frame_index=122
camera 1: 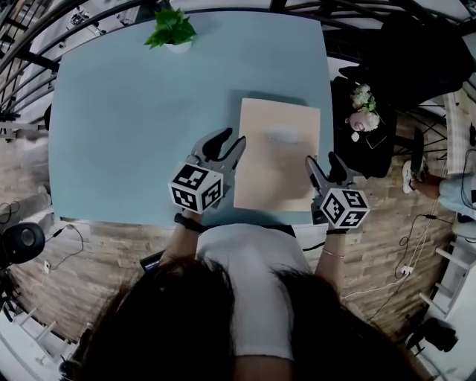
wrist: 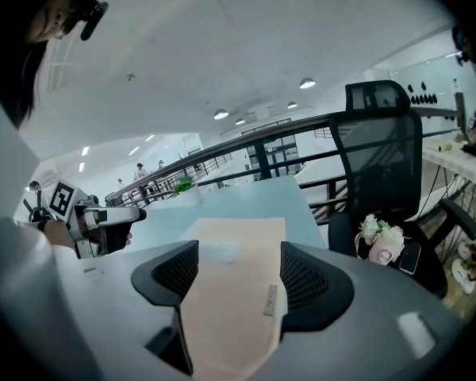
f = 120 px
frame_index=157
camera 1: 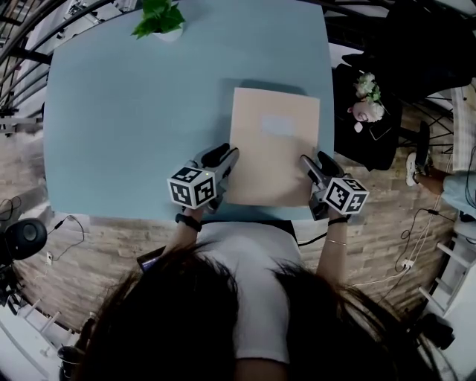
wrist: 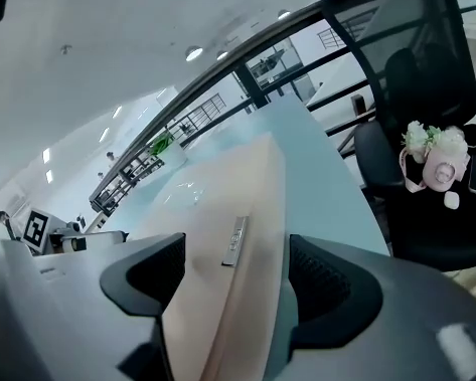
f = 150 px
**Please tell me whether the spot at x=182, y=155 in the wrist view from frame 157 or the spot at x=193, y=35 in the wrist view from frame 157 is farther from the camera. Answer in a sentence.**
The spot at x=193, y=35 in the wrist view from frame 157, it's more distant.

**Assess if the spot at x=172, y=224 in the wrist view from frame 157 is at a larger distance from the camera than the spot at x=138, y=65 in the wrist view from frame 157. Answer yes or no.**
No.

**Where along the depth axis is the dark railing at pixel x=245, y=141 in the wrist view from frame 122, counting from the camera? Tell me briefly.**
About 25.9 inches.

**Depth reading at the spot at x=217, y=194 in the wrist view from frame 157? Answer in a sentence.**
It's roughly 6.1 inches from the lens.

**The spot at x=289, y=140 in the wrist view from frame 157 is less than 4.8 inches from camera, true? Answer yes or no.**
No.

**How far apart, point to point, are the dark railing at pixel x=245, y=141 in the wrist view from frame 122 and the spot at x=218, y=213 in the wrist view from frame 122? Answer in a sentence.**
I get 17.7 inches.

